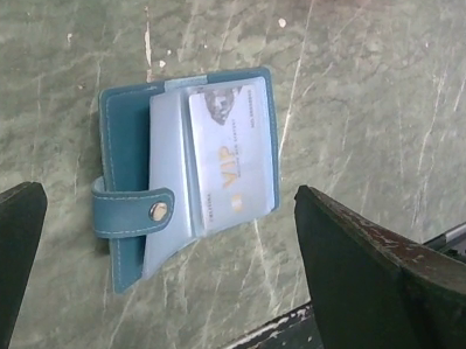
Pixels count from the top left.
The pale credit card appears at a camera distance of 11.5 in.
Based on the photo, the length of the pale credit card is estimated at 3.6 in.
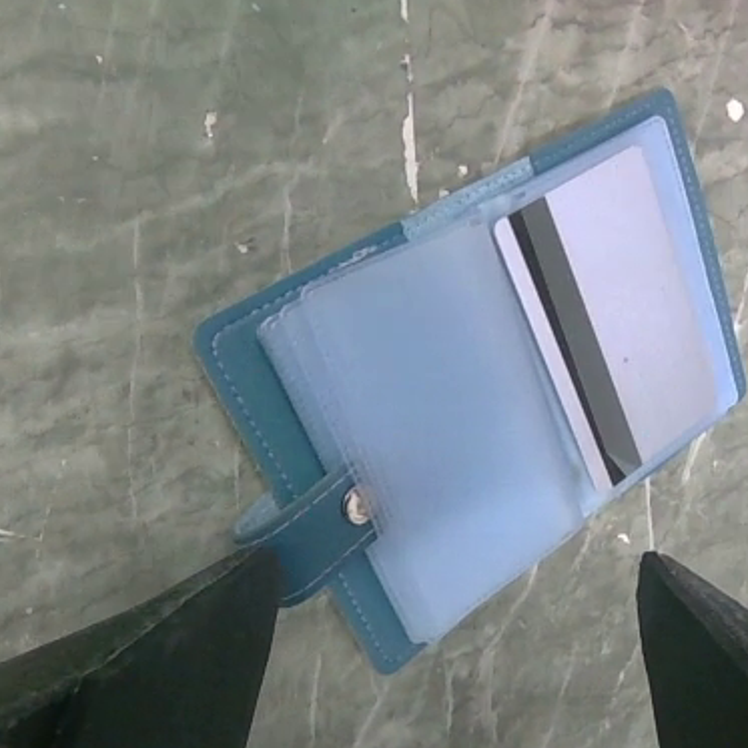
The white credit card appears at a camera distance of 8.5 in.
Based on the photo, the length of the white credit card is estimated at 3.4 in.
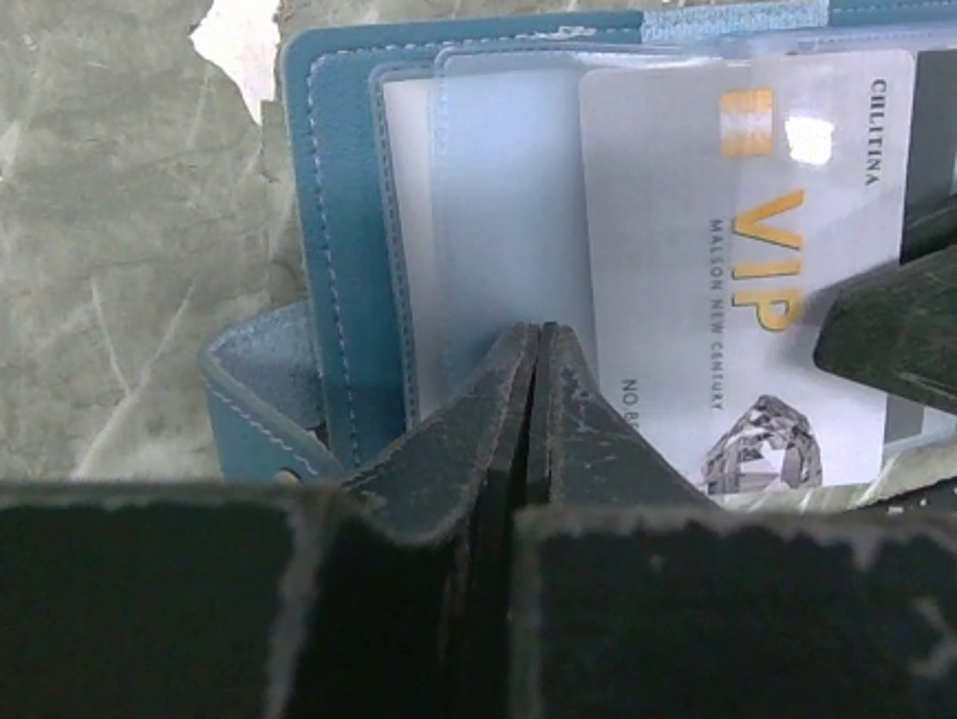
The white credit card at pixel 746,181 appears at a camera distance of 5.8 in.
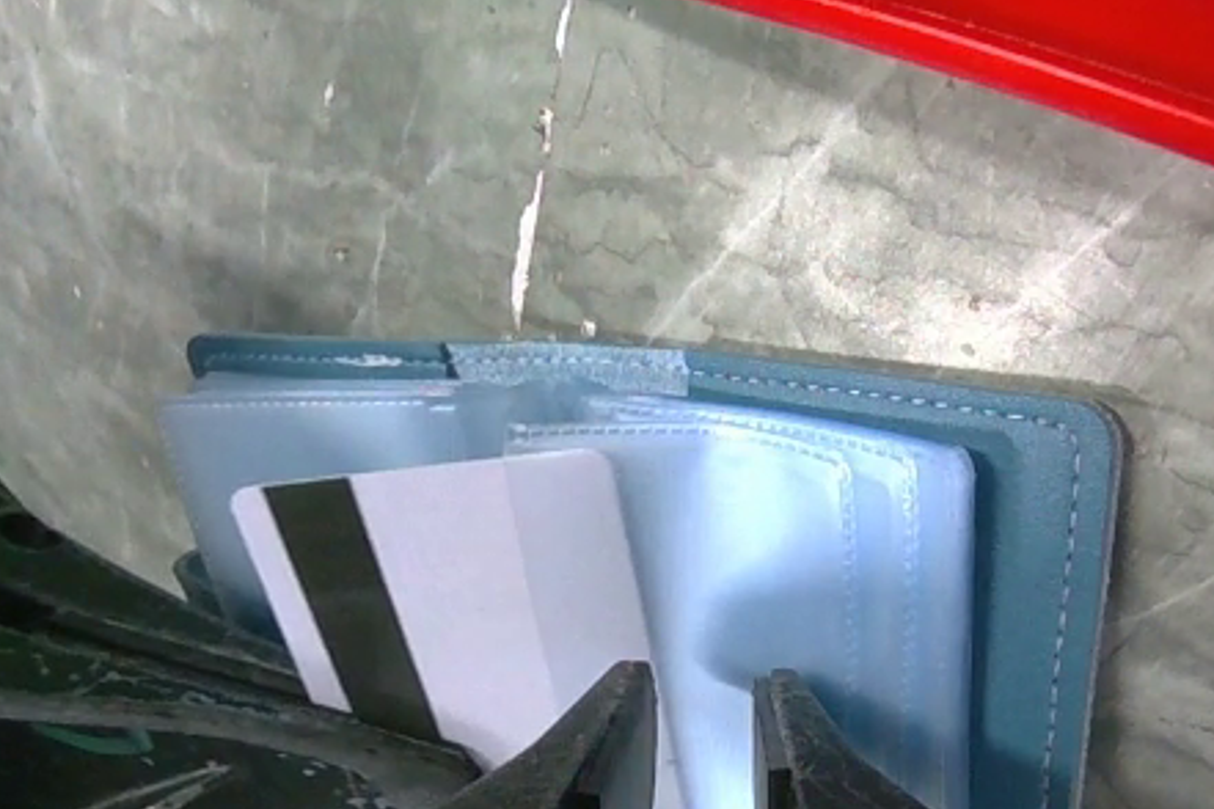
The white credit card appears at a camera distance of 6.2 in.
